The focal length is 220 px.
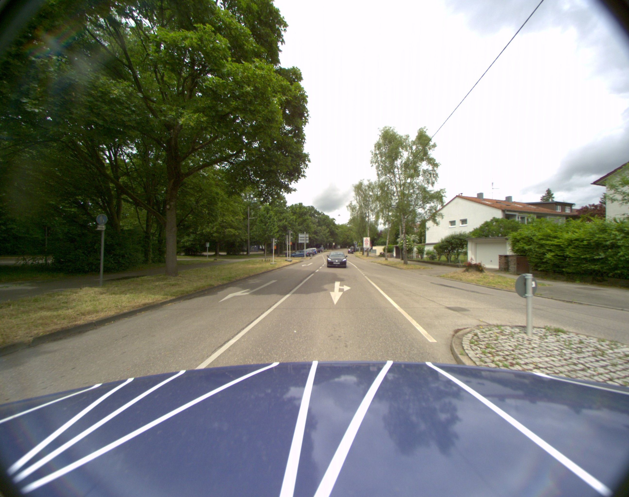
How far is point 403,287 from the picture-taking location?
10.1m

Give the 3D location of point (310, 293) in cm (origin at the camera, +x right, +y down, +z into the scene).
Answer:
(-23, 170, 884)

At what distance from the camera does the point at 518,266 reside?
13.6 m

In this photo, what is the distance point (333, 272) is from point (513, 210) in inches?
1125

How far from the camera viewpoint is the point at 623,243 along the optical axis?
8704 millimetres

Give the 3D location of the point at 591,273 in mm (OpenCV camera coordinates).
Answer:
(13770, 1102, 11008)

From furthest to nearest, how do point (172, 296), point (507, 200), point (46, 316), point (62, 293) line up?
point (507, 200) > point (62, 293) > point (172, 296) > point (46, 316)

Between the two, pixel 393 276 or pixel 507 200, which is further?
pixel 507 200

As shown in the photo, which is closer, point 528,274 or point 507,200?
point 528,274

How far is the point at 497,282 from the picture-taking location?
418 inches

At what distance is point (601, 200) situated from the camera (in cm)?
1146

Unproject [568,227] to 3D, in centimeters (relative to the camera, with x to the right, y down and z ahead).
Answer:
(1357, -127, 1184)

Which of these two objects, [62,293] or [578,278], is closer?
[62,293]

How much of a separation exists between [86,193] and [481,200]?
43.7m

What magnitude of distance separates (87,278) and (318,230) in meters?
64.7

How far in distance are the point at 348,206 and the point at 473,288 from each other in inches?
1591

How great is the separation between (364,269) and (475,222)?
77.1ft

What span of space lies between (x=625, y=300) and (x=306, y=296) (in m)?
10.9

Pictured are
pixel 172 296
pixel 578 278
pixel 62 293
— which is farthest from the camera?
pixel 578 278

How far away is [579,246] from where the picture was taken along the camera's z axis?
10.1m

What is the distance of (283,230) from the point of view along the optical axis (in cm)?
3855

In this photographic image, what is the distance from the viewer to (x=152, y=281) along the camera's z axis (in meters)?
10.4

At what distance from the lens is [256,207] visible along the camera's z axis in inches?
1746
